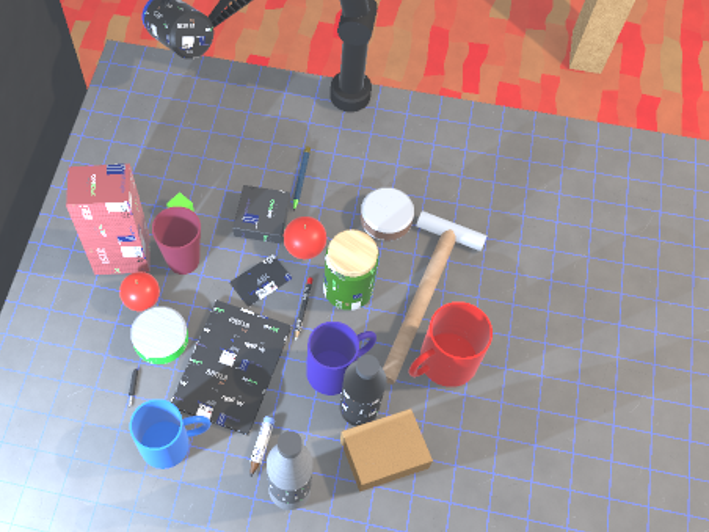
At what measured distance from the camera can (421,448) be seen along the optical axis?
4.346ft

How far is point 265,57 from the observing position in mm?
2468

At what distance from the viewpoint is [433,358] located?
1.355 m

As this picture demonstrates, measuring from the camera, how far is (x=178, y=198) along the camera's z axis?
4.913 feet

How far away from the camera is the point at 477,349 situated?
4.663ft

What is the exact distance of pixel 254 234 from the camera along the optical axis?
1.489 m

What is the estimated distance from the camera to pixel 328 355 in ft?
4.657

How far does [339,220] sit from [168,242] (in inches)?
11.10

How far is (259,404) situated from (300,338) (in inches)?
4.94

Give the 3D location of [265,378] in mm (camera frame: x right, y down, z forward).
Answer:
(-132, 169, 1389)

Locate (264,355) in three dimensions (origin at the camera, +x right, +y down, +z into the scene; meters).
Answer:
(-0.136, 0.135, 1.406)

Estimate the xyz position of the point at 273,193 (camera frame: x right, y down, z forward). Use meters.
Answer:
(-0.132, -0.118, 1.514)

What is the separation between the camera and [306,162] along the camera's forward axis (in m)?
1.569

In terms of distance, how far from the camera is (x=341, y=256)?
135.5 cm
